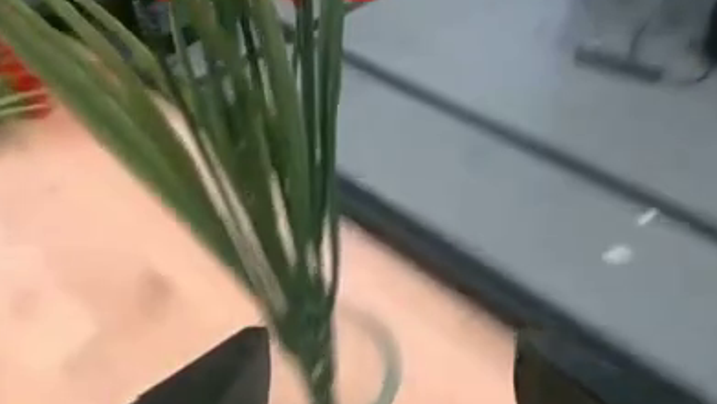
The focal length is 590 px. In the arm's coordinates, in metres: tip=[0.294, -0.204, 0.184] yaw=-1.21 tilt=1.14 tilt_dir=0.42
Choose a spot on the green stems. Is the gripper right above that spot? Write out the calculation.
Green stems: pixel (285, 155)
Where the gripper would land: below the picture
Error right in the picture ≈ -0.021 m
Error up in the picture ≈ 0.041 m
Picture right, in the arm's axes = (cos(yaw), sin(yaw)) = (cos(-1.21), sin(-1.21)) = (0.353, -0.936)
Picture up, in the arm's axes = (-sin(yaw), cos(yaw)) = (0.936, 0.353)
Move = error right × picture right + error up × picture up = -0.021 × (0.353, -0.936) + 0.041 × (0.936, 0.353) = (0.031, 0.034) m
New position = tip + move = (0.294, -0.204) + (0.031, 0.034) = (0.325, -0.170) m
Length of the move = √(0.031² + 0.034²) = 0.046 m
Lined up (within 0.02 m)? 0.046 ≥ 0.02, so no
